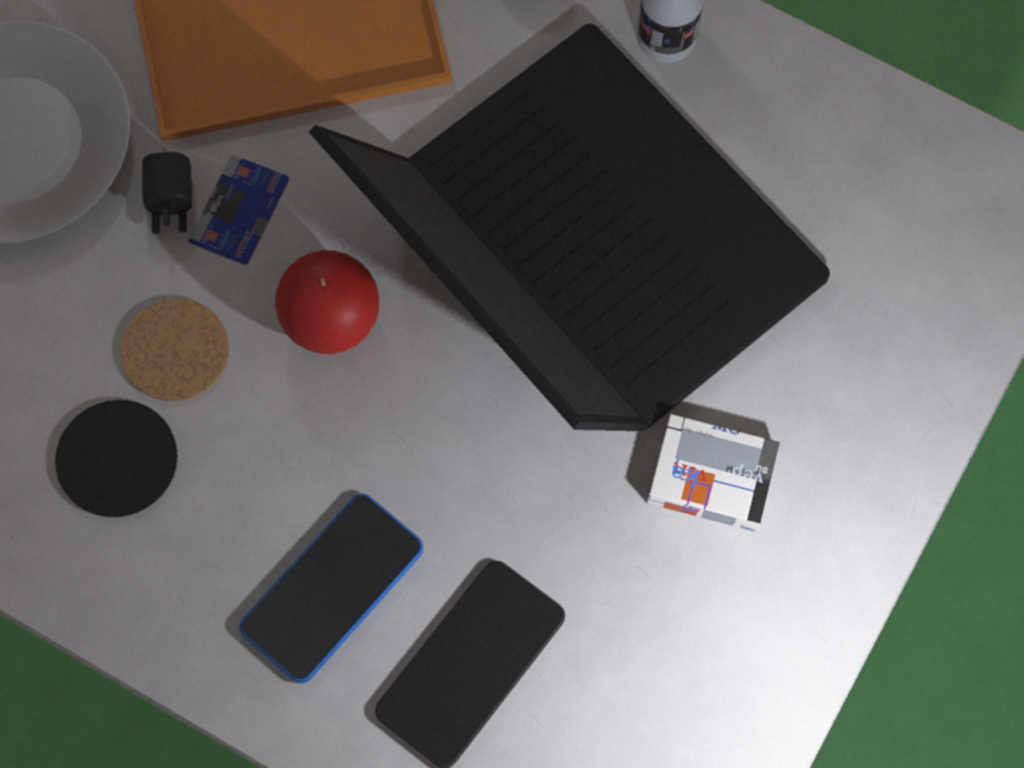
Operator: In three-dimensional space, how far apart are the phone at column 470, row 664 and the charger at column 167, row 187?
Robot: 1.5 ft.
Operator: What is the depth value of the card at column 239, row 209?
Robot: 5.5 ft.
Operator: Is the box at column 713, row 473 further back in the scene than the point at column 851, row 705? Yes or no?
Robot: No.
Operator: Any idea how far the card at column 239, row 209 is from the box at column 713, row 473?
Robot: 1.5 ft.
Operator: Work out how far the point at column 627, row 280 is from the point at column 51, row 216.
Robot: 1.6 ft.
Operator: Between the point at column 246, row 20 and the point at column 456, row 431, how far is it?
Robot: 1.3 ft.
